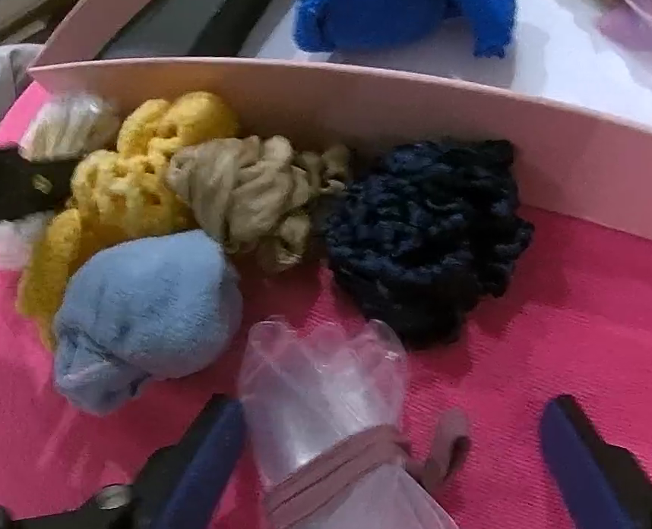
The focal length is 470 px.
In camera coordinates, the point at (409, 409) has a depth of 4.7 inches.
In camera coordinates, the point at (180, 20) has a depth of 6.7 inches.
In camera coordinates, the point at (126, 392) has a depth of 4.5 inches.
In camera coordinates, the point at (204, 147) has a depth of 4.8 inches.
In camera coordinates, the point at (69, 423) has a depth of 5.7 inches.
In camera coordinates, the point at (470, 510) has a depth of 4.1 inches.
